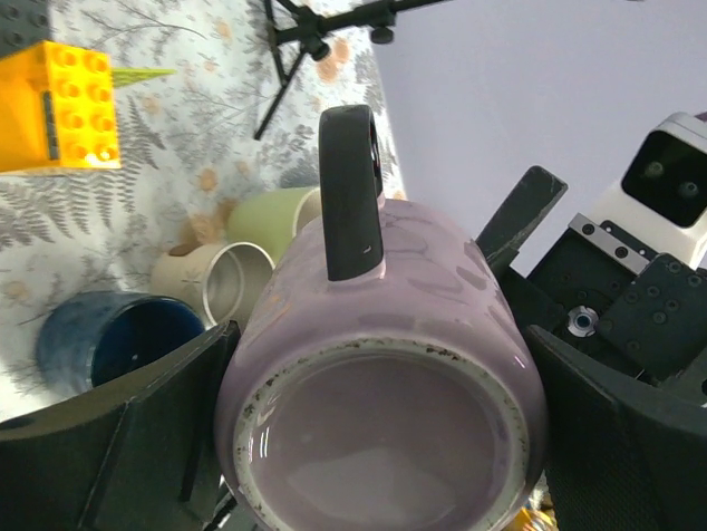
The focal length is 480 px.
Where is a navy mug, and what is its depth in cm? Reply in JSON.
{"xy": [98, 318], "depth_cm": 30.6}
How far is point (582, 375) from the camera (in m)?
0.098
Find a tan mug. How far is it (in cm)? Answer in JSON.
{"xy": [200, 285], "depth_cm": 36.4}
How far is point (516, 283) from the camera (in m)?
0.252
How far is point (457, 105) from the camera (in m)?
0.721
